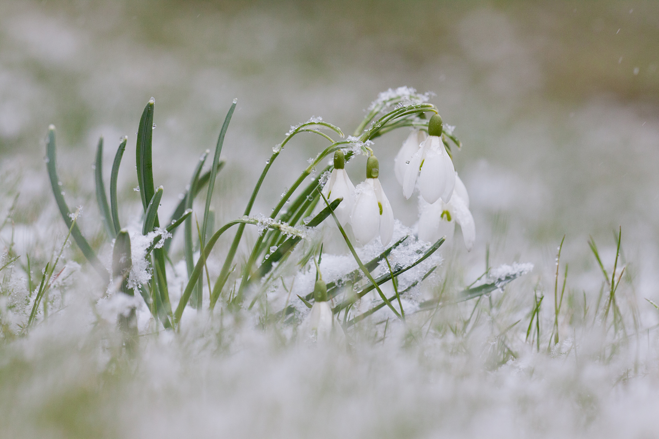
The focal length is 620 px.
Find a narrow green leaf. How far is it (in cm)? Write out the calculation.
Pixel: (68, 212)
Edge pixels: (48, 129), (106, 283)
Size in the image = sqrt((106 - 48)^2 + (283 - 129)^2) = 165 px
True size: about 5.4 cm
Distance = focal length * true size / size in the image = 620 * 5.4 / 165 = 20.3 cm
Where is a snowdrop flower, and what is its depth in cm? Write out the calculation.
Pixel: (371, 208)
Edge pixels: (371, 152), (372, 238)
Size in the image = sqrt((372 - 371)^2 + (238 - 152)^2) = 86 px
True size: about 2.4 cm
Distance = focal length * true size / size in the image = 620 * 2.4 / 86 = 17.3 cm
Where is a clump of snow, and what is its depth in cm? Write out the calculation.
Pixel: (399, 96)
Edge pixels: (371, 103), (432, 93)
Size in the image = sqrt((432 - 371)^2 + (103 - 93)^2) = 62 px
True size: about 2.1 cm
Distance = focal length * true size / size in the image = 620 * 2.1 / 62 = 21.0 cm
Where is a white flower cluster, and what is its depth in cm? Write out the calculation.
Pixel: (411, 176)
Edge pixels: (324, 194), (464, 186)
Size in the image = sqrt((464 - 324)^2 + (194 - 186)^2) = 140 px
True size: about 4.1 cm
Distance = focal length * true size / size in the image = 620 * 4.1 / 140 = 18.2 cm
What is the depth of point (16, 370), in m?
0.149
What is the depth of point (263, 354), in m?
0.165
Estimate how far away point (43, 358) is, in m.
0.152
